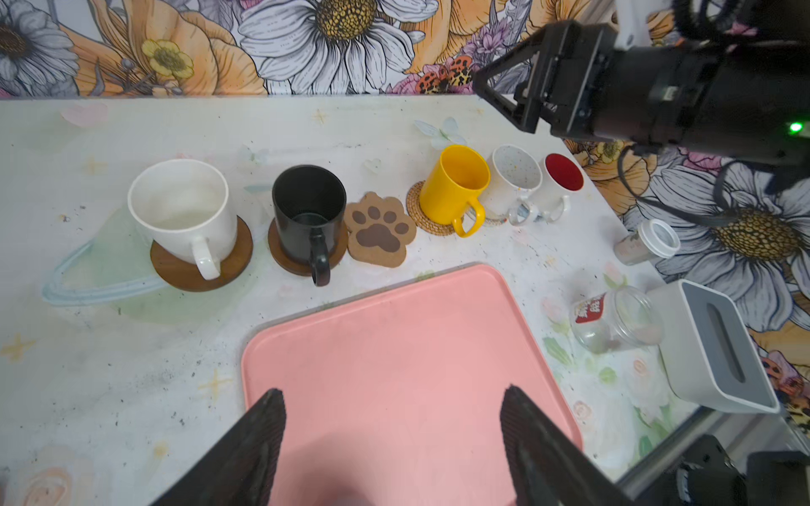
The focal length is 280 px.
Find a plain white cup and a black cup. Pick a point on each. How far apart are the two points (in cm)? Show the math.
Plain white cup: pixel (178, 204), depth ≈ 32.2 cm
Black cup: pixel (308, 190), depth ≈ 37.1 cm
Gap in the image plane ≈ 13.4 cm
Depth gap = 37.1 - 32.2 = 4.9 cm
Distance = sqrt(gap in the image plane^2 + depth gap^2) = sqrt(13.4^2 + 4.9^2) = 14.3 cm
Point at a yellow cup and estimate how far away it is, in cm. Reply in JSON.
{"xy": [437, 197], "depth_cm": 43.3}
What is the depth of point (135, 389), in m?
0.289
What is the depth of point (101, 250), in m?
0.337
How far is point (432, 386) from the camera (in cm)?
36.2
